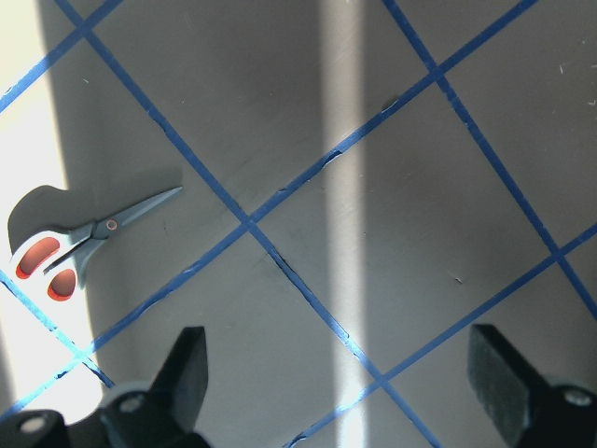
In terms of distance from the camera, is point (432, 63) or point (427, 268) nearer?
point (432, 63)

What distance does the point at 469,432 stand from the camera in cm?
51.4

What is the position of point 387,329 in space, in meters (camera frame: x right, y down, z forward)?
(0.089, 0.117, 0.479)

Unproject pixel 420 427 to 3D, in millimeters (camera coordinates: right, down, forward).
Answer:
(133, 239, 510)

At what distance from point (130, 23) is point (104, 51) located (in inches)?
1.41

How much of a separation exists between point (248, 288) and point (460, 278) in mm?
227

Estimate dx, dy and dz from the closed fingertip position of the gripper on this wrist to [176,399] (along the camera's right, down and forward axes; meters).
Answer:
(-0.044, 0.006, -0.049)

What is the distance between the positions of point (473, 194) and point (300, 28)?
0.237 meters

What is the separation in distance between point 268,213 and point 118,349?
0.223 meters

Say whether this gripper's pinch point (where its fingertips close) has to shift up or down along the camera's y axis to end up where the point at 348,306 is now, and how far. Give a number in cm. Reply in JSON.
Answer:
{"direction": "down", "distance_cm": 5.2}

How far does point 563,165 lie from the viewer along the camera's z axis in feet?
1.461

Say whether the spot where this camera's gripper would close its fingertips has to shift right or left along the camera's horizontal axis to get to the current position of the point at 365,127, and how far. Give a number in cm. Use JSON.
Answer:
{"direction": "right", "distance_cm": 4.7}

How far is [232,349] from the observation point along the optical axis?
0.478 metres

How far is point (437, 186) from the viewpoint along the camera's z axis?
0.445 m

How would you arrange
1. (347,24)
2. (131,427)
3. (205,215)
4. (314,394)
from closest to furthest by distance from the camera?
(131,427) < (347,24) < (205,215) < (314,394)

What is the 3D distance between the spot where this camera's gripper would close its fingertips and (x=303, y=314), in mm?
319

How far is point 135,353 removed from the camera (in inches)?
18.70

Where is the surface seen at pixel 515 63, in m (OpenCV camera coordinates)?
(0.202, -0.154, 0.421)

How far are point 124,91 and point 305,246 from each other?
232 mm

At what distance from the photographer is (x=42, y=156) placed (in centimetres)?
42.6

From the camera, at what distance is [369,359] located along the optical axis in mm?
487

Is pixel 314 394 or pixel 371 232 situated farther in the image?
pixel 314 394

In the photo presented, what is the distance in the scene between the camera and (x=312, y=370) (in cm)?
48.8

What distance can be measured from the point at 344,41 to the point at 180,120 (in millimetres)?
174

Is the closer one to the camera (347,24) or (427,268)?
(347,24)

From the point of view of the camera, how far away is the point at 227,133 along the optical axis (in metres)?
0.426

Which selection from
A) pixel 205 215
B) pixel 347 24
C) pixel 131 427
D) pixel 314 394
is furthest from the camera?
pixel 314 394
